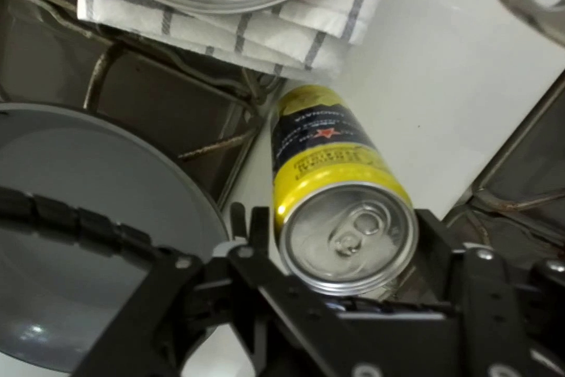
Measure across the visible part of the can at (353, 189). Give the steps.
Actual size ~ 5.2 cm
Endpoints: (273, 192), (403, 188)
Apparent size = sqrt((403 - 273)**2 + (192 - 188)**2) = 130 px
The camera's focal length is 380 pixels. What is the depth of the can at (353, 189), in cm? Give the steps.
Distance from the camera = focal length * actual size / apparent size = 380 * 5.2 / 130 = 15.2 cm
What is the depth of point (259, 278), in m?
0.10
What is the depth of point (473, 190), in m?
0.30
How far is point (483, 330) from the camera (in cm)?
8.0
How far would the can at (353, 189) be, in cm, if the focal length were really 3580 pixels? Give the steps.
Distance from the camera = focal length * actual size / apparent size = 3580 * 5.2 / 130 = 143.2 cm
